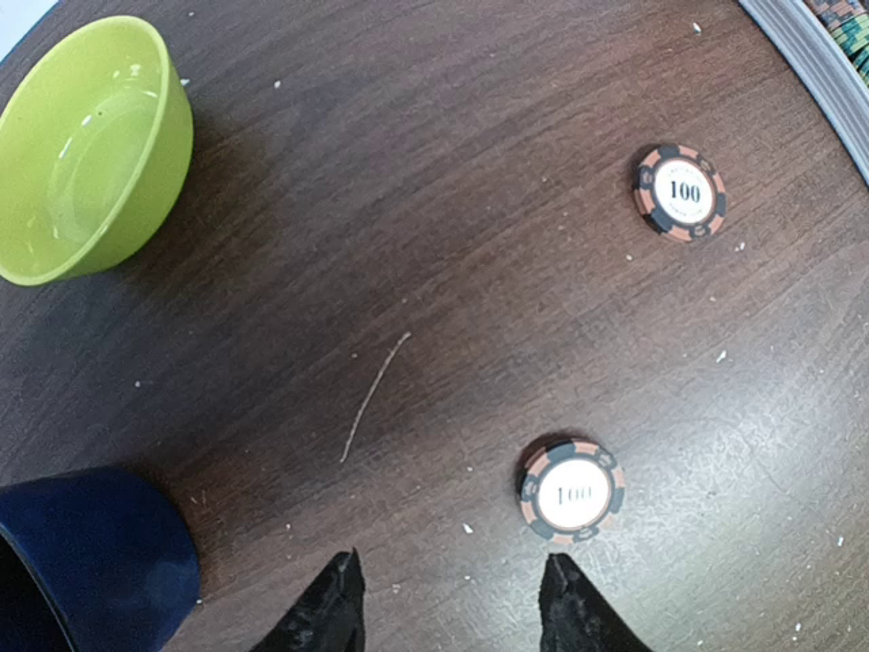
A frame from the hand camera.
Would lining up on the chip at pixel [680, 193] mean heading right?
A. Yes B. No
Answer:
A
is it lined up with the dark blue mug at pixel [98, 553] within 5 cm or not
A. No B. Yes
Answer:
A
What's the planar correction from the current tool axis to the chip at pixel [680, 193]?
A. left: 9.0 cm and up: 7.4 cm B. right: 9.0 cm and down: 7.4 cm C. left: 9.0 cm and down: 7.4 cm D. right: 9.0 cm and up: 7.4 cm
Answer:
D
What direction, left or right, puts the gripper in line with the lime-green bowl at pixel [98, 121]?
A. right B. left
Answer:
B
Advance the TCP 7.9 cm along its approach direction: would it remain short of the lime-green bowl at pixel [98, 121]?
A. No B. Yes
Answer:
B
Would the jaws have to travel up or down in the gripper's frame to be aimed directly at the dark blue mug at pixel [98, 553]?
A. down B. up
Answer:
A
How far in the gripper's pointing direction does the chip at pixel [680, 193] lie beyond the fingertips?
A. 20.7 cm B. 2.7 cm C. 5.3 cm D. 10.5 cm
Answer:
D
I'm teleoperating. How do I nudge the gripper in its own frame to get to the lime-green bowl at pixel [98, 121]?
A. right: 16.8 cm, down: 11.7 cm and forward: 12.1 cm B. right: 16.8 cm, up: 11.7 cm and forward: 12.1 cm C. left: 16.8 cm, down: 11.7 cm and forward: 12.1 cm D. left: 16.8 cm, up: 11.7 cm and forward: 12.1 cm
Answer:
D
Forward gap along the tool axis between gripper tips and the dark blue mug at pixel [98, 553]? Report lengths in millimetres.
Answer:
6 mm.
